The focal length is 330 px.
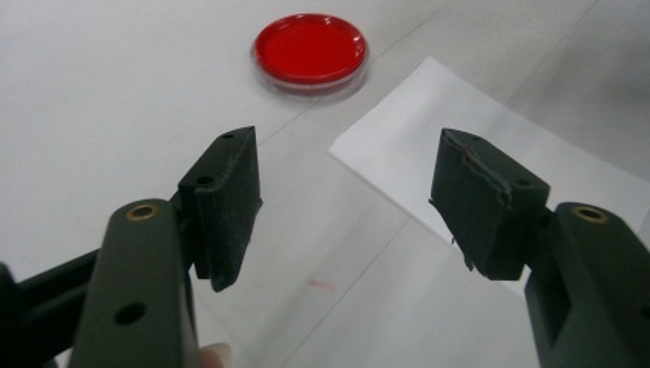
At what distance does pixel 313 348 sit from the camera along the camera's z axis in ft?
0.438

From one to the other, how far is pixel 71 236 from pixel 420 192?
17.5 cm

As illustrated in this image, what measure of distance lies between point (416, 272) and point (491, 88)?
145 mm

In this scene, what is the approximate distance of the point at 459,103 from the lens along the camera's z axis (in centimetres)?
21.3

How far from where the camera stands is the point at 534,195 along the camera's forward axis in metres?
0.072

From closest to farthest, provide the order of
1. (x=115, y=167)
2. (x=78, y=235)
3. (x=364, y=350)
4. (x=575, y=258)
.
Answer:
(x=575, y=258) → (x=364, y=350) → (x=78, y=235) → (x=115, y=167)

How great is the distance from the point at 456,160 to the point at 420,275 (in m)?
0.077

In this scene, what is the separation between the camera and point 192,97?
0.216m

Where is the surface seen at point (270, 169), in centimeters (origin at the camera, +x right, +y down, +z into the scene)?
(-3.0, -0.8, 18.4)

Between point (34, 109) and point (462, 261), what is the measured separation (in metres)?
0.266

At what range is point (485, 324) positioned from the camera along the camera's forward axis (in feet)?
0.458

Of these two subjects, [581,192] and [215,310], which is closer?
[215,310]

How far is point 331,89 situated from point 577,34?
209 millimetres

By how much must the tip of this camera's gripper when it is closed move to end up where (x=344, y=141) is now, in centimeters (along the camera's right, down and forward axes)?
(0.6, -2.0, 8.7)

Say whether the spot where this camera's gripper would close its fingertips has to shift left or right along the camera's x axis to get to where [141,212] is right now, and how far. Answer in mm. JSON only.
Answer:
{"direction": "left", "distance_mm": 46}

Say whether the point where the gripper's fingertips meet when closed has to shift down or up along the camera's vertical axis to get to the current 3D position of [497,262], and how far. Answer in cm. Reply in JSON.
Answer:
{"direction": "down", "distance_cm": 2.3}

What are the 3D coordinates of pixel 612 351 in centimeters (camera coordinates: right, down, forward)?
(4.0, 2.3, 4.6)

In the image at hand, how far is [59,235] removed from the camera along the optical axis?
0.159 m

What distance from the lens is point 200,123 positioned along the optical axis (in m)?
0.203

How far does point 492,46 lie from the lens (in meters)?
0.250

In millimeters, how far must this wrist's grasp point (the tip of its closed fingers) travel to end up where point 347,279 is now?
64

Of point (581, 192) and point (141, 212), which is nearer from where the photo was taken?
point (141, 212)

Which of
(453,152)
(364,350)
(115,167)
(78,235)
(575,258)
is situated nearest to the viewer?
(575,258)

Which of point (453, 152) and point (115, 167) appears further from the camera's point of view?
point (115, 167)

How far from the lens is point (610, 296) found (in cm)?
5.1

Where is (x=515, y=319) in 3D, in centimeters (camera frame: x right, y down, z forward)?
(8.1, 5.8, 14.1)

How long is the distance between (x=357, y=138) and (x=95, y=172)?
0.147 m
